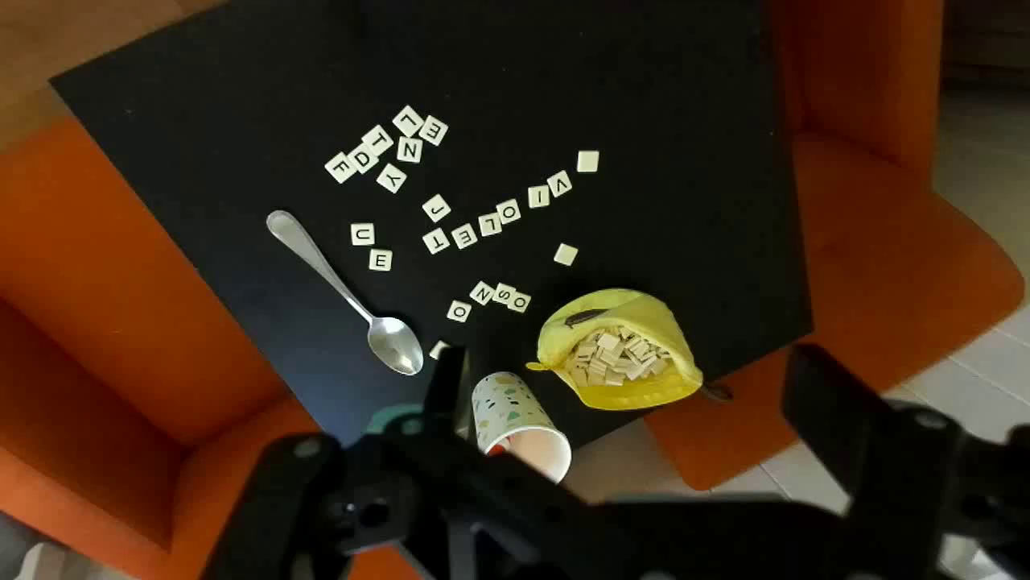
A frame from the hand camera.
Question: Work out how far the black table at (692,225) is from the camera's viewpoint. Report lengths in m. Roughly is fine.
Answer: The depth is 0.60 meters.

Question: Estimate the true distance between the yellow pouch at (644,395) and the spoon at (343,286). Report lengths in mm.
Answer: I'd say 329 millimeters.

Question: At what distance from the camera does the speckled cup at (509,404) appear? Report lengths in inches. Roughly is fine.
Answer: It's roughly 22 inches from the lens.

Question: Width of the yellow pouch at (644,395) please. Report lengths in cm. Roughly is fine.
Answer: Approximately 13 centimeters.

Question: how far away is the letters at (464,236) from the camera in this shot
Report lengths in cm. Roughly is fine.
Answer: Around 55 centimeters.

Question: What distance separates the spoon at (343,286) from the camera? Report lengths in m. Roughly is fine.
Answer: I'd say 0.54 meters.

